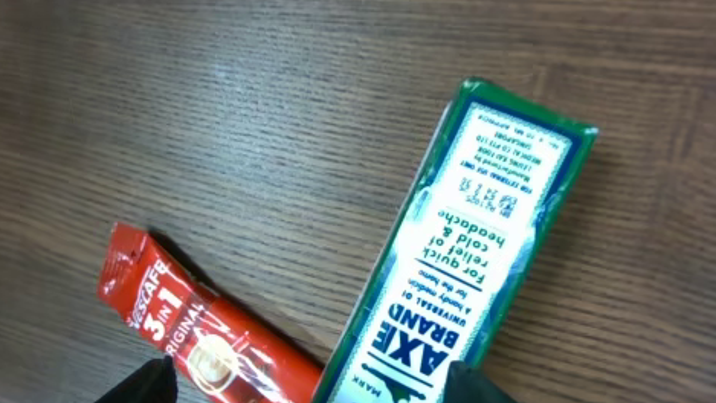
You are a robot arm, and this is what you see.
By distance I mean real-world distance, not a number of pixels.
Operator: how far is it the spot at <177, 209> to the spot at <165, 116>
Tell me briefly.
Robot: Close to 3.3 centimetres.
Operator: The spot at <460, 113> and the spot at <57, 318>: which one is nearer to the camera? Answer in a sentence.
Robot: The spot at <460, 113> sits closer.
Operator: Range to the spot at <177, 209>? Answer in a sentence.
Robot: I'd estimate 16.4 centimetres.
